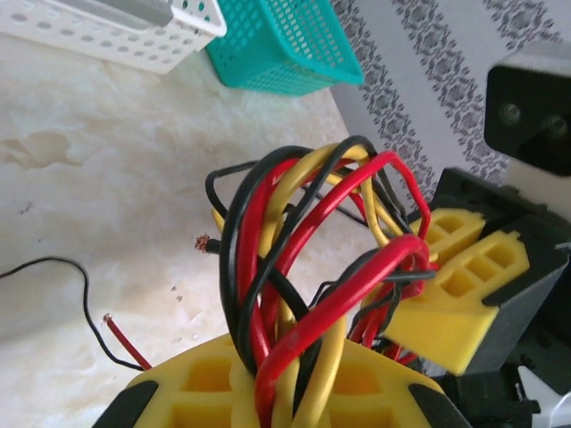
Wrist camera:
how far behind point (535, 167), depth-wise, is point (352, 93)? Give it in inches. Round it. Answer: Approx. 25 in
